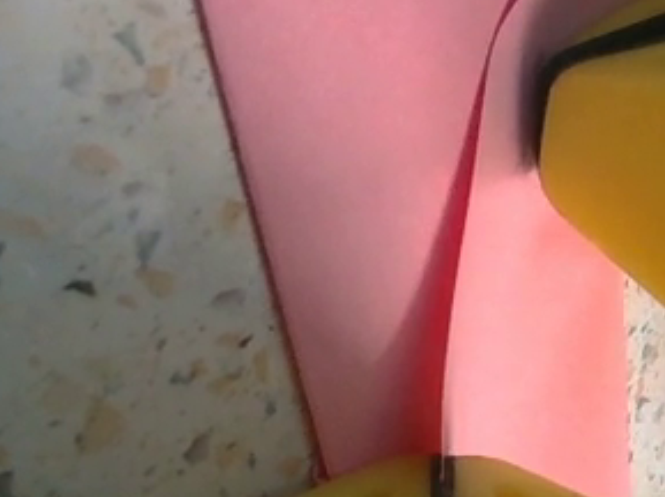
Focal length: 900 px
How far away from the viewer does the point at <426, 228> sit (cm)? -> 8.8 cm
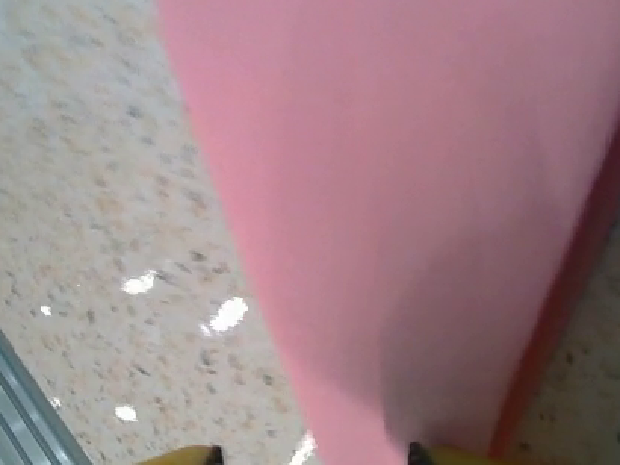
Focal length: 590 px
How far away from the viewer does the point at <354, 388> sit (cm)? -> 10.7 cm
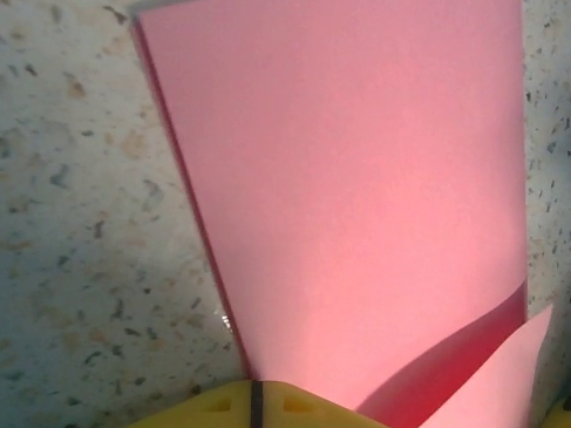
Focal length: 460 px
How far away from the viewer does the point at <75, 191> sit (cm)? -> 6.7 cm
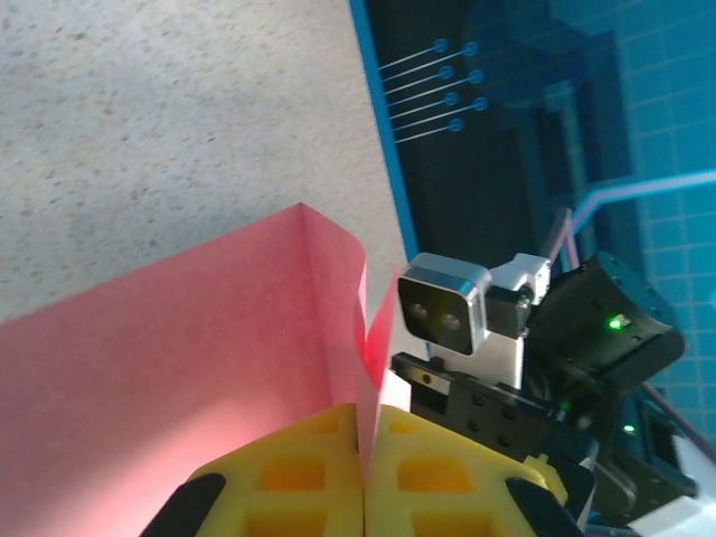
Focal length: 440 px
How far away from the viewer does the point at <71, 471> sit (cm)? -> 20.7 cm
